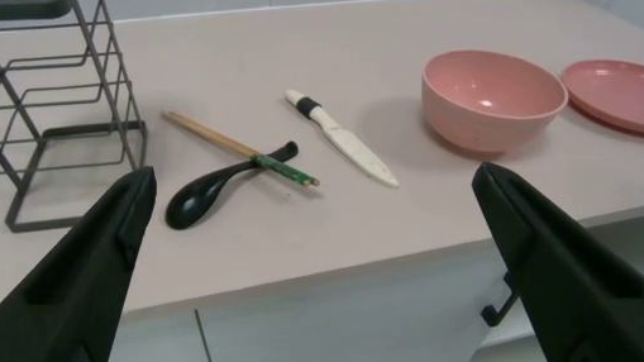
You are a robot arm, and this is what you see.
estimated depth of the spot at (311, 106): 51.3 cm
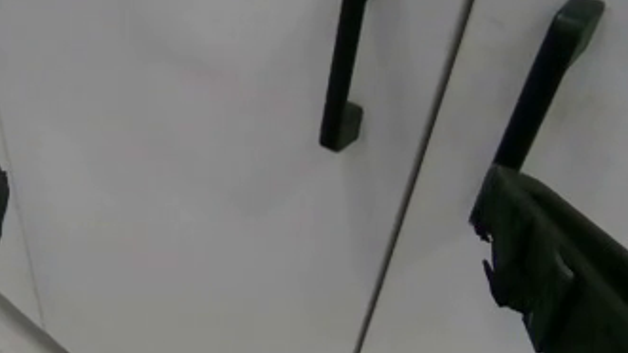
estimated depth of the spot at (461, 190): 30.7 cm
